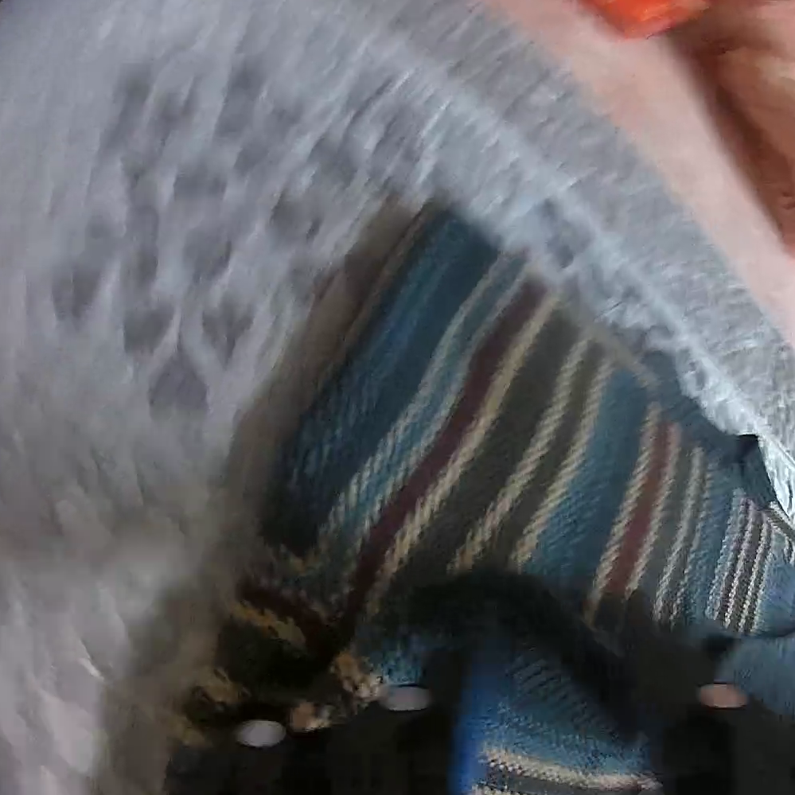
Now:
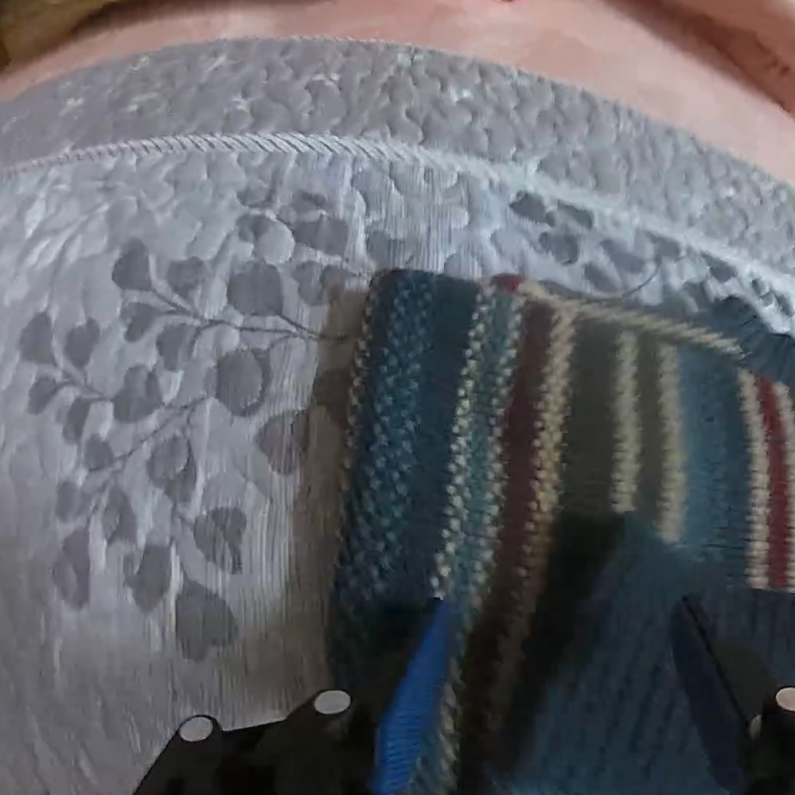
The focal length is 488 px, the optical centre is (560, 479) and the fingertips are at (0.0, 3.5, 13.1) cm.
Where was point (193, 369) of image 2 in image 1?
[260, 188]
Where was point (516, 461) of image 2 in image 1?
[473, 386]
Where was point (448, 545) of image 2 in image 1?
[400, 422]
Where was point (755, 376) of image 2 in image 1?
[659, 412]
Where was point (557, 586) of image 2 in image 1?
[448, 517]
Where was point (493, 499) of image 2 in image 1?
[447, 405]
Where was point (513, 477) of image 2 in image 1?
[466, 397]
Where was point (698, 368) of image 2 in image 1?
[621, 384]
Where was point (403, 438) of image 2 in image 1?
[404, 331]
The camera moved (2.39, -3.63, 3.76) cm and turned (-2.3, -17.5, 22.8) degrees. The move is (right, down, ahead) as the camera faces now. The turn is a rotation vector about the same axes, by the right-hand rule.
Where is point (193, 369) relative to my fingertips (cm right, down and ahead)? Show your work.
In image 1: (260, 188)
Lens distortion: too large to triangulate
Depth ≈ 13.9 cm
Right of the camera ≈ -13.6 cm
Down from the camera ≈ -4.0 cm
Offset = (right, down, depth) − fingertips = (-13.6, -4.0, 13.9) − (0.0, 3.5, 13.1) = (-13.6, -7.5, 0.8) cm
Would closing now pinch that exact spot? no
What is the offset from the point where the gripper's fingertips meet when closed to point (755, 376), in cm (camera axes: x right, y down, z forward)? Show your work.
In image 1: (659, 412)
Lens distortion: too large to triangulate
Depth ≈ 21.0 cm
Right of the camera ≈ 9.0 cm
Down from the camera ≈ -4.7 cm
Offset = (right, down, depth) − fingertips = (9.0, -4.7, 21.0) − (0.0, 3.5, 13.1) = (9.0, -8.2, 7.9) cm
Would closing now pinch that exact spot? no
